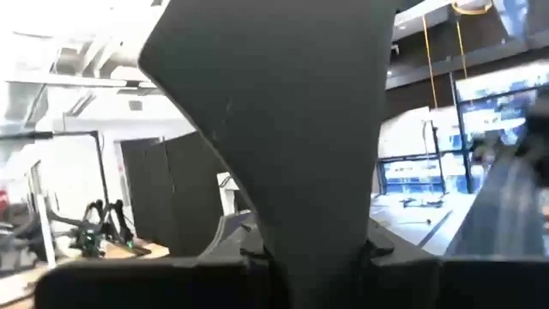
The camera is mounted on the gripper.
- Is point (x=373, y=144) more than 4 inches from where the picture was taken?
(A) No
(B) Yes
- (A) No
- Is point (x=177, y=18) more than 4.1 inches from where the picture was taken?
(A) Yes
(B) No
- (B) No
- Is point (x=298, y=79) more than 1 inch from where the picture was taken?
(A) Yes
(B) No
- (A) Yes
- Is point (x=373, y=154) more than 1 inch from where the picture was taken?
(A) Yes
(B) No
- (A) Yes
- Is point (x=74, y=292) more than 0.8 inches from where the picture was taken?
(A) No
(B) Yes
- (B) Yes
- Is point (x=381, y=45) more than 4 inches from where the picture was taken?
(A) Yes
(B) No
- (B) No
